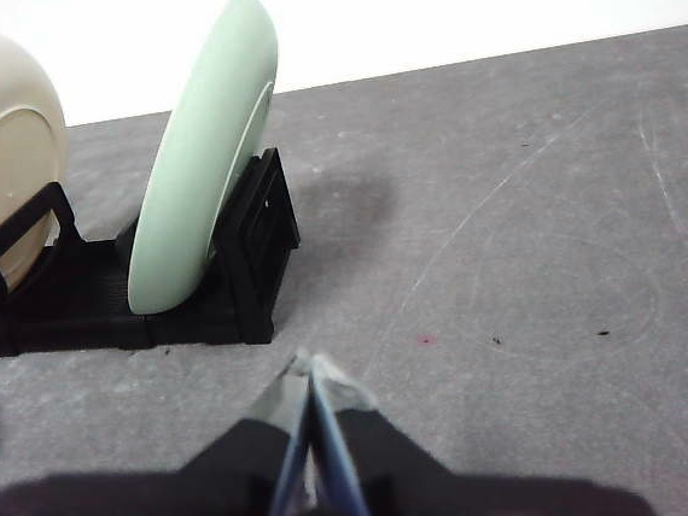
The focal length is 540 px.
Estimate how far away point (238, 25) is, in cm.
26.1
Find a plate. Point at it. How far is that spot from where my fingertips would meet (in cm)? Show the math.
Where the fingertips would meet: pixel (310, 368), depth ≈ 13.4 cm
Plate: pixel (217, 121), depth ≈ 24.7 cm
Forward = object depth - fingertip depth = 24.7 - 13.4 = 11.3 cm
Right of the fingertips ≈ -4.2 cm
Down from the fingertips ≈ -9.1 cm
Straight-line distance = √(forward² + right² + down²) = √(11.3² + (-4.2)² + (-9.1)²) = 15.1 cm
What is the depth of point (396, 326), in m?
0.320
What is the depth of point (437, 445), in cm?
24.8
